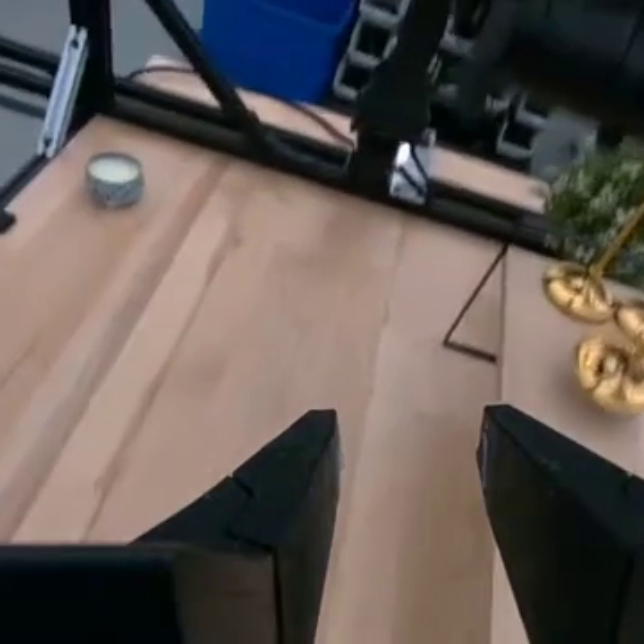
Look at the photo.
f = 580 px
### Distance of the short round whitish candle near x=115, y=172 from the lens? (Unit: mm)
approximately 635 mm

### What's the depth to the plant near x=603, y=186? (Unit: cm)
approximately 59.9 cm

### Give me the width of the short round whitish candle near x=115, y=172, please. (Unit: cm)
approximately 5.8 cm

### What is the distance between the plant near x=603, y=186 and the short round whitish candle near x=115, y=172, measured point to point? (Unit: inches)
approximately 20.6 in

